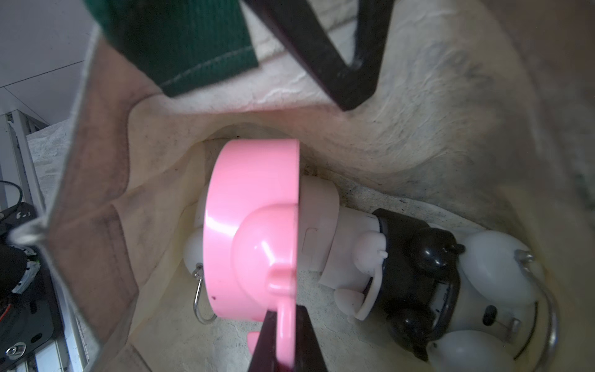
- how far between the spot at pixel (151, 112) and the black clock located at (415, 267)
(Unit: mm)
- around 196 mm
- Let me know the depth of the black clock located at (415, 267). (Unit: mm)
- around 164 mm
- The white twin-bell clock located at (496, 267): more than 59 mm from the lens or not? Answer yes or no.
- yes
